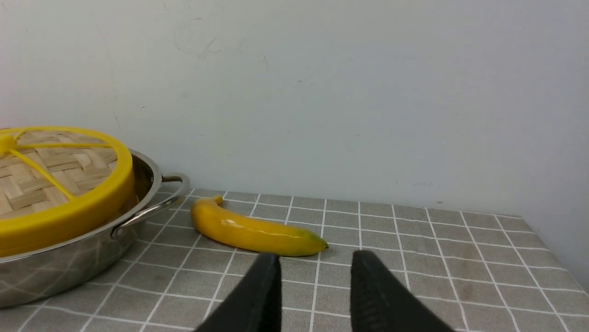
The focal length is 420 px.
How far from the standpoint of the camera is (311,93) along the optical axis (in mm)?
555

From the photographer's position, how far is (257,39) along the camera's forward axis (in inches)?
20.93

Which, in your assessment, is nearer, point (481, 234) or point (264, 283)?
point (264, 283)

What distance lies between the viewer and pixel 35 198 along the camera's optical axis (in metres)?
0.376

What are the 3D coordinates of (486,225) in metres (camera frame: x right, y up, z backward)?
(0.247, -0.071, -0.567)

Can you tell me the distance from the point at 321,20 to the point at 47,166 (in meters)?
0.345

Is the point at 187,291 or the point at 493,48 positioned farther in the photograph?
the point at 493,48

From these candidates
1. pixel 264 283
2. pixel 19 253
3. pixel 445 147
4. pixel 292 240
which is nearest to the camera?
pixel 264 283

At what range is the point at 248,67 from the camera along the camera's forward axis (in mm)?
547

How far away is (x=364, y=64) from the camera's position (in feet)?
1.758

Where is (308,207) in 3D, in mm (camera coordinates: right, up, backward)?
(7, -48, -586)

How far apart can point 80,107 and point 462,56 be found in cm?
51.4

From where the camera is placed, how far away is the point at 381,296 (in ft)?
0.291

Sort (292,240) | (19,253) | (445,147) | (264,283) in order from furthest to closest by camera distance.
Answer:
(445,147)
(292,240)
(19,253)
(264,283)

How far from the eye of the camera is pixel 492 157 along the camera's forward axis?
1.885 ft

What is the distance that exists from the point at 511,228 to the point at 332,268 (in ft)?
0.885

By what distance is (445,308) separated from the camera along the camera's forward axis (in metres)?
0.412

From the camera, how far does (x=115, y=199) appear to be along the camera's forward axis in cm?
41.2

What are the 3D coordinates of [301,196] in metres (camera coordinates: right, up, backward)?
(-0.003, -0.034, -0.617)

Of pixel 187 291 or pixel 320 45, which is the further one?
pixel 320 45

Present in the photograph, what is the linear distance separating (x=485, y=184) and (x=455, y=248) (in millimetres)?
132

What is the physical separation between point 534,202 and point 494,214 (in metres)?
0.056

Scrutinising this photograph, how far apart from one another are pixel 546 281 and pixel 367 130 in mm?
276
